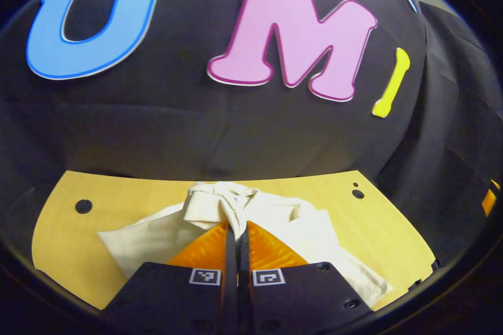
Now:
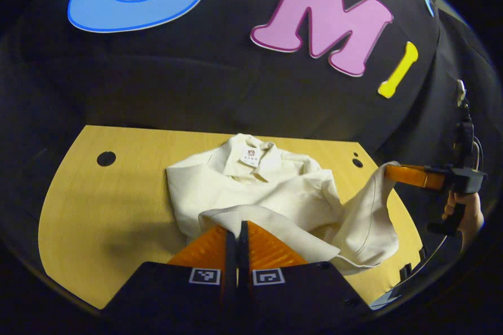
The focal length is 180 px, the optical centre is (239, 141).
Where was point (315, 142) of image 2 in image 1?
[308, 179]
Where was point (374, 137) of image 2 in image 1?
[373, 162]
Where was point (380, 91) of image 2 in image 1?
[374, 111]
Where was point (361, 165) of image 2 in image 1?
[362, 196]
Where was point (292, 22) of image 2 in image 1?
[256, 46]
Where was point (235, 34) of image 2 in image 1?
[191, 70]
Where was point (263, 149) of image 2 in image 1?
[246, 196]
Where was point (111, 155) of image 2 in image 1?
[88, 203]
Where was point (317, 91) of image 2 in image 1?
[301, 125]
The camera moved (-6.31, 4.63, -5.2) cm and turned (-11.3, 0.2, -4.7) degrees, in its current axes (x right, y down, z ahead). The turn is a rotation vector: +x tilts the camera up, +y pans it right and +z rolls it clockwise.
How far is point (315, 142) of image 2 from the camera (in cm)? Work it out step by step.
Same point in image 1: (308, 179)
Lens distortion: too large to triangulate
Depth ≈ 64.6 cm
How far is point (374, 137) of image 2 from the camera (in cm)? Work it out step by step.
Same point in image 1: (373, 162)
Lens distortion: too large to triangulate
Depth ≈ 70.2 cm
